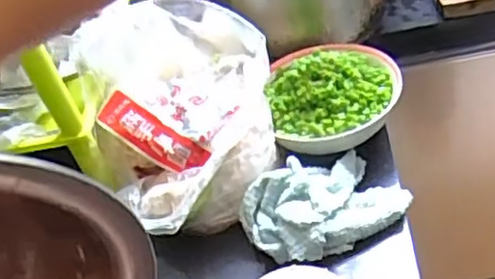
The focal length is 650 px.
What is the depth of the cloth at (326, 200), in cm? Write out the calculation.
Opposite edges: (240, 206), (409, 206)
Physical size: about 17.4 cm
Size in pixels = 409 - 240 = 169 px
Depth = focal length * physical size / size in pixels = 650 * 17.4 / 169 = 66.9 cm
